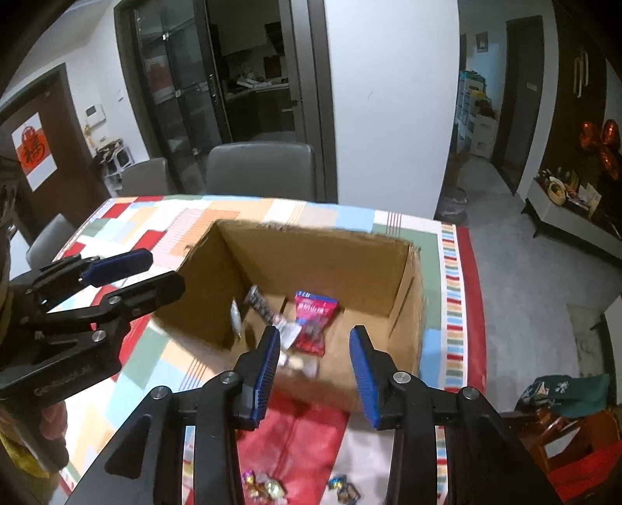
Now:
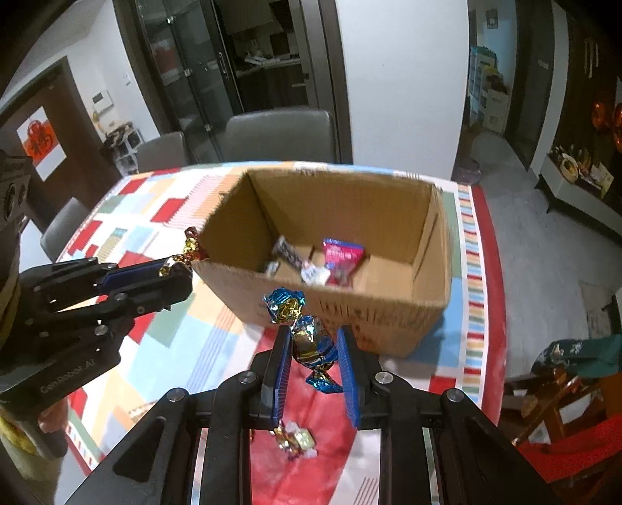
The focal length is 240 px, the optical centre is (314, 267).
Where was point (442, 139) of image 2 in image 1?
[428, 169]
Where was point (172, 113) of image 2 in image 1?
[161, 134]
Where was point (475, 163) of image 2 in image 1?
[462, 191]
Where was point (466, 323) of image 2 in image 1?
[443, 378]
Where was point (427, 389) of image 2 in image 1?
hidden
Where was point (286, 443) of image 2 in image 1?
[256, 493]
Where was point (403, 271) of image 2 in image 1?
[378, 325]
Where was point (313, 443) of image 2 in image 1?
[284, 492]
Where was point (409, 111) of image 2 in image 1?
[396, 142]
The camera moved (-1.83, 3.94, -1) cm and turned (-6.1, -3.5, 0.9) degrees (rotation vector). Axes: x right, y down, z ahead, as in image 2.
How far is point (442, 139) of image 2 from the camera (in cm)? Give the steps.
Same point in image 1: (428, 169)
Lens distortion: too large to triangulate
Depth by eye ≈ 101.0 cm
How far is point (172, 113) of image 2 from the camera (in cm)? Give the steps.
Same point in image 1: (161, 134)
Lens distortion: too large to triangulate
Depth by eye ≈ 141.0 cm
